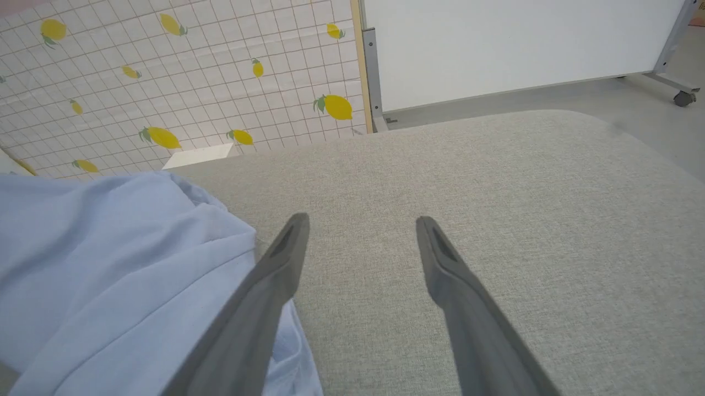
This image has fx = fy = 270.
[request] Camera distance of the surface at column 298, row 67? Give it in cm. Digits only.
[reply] 70.3
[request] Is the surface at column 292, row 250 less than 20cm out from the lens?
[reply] yes
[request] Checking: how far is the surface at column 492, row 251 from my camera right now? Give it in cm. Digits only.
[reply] 21.3
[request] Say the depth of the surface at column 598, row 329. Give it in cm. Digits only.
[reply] 16.5
